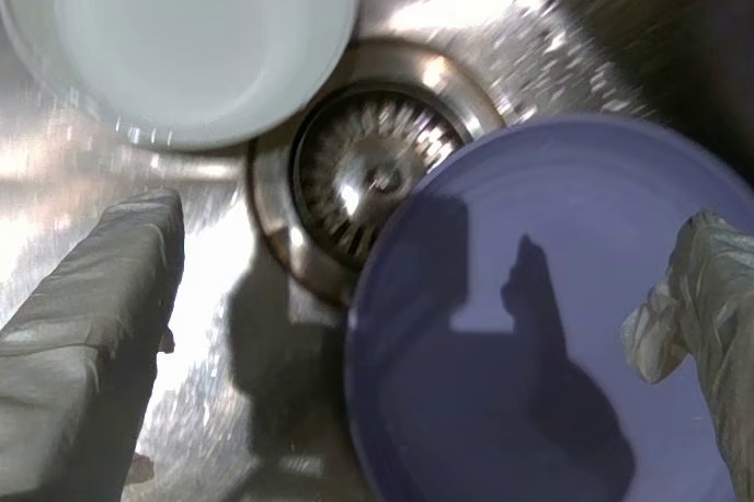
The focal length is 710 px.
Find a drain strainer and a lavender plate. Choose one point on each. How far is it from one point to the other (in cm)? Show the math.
Drain strainer: pixel (400, 109), depth: about 29.9 cm
Lavender plate: pixel (541, 463), depth: about 29.0 cm
Gap in the image plane: about 15.8 cm
Depth gap = 29.9 - 29.0 = 0.9 cm
Total distance = sqrt(gap in the image plane^2 + depth gap^2) = sqrt(15.8^2 + 0.9^2) = 15.8 cm
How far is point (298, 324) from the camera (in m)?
0.290
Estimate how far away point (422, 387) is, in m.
0.284
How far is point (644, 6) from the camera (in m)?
0.283
